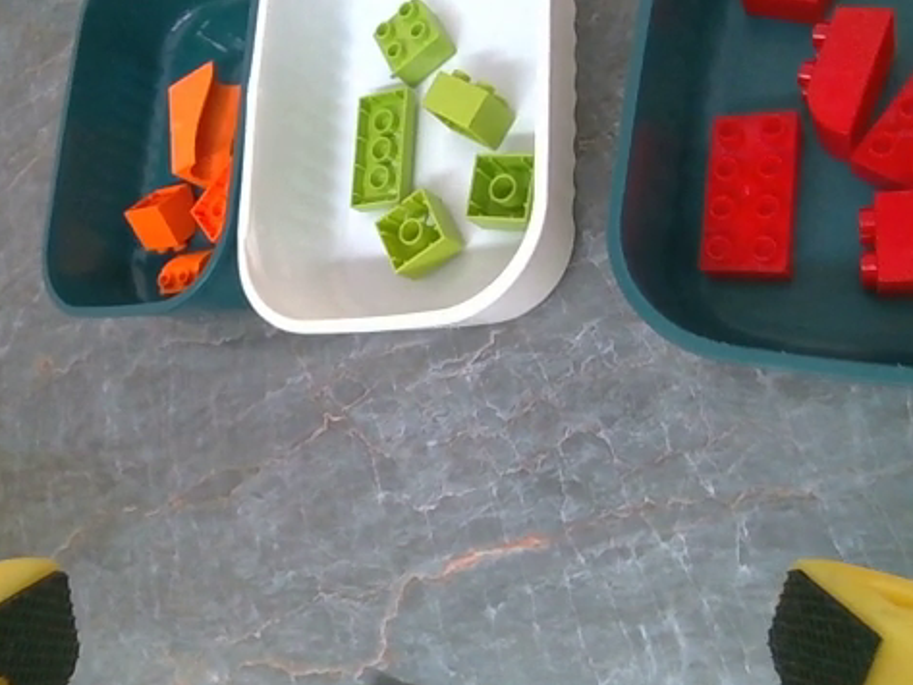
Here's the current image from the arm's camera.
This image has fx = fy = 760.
To drag the green brick @ <417, 230> away from the orange lego @ <161, 219>, should I pull it rightward in the picture?
Yes.
Which way should the camera turn, left or right, for the orange lego @ <161, 219> to still be visible after whatever is at the centre of the current view has left the frame?
Left.
